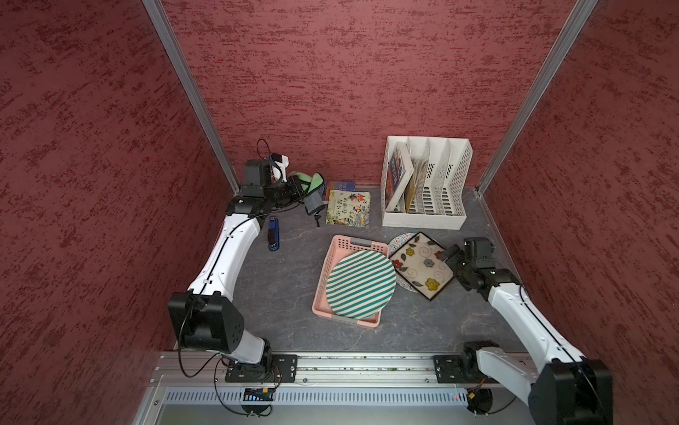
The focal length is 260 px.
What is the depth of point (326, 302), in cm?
87.3
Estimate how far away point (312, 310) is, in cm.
78.6
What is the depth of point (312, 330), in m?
0.83
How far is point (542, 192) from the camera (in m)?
0.89
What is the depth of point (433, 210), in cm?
114.5
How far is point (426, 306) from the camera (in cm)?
88.3
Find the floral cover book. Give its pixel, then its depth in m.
(346, 208), 1.129 m
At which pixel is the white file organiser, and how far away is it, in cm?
(425, 182), 105.3 cm
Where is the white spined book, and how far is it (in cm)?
(401, 170), 95.5 cm
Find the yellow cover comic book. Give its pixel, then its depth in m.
(416, 184), 0.920 m
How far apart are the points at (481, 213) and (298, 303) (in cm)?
88.1
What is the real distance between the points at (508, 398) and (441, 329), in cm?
23.3
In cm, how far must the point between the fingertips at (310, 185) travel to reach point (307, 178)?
2.2
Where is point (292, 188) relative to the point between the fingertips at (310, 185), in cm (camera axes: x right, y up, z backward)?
-3.5, -1.9, 9.4
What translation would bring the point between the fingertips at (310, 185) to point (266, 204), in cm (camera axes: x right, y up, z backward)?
-7.3, -6.3, 20.1
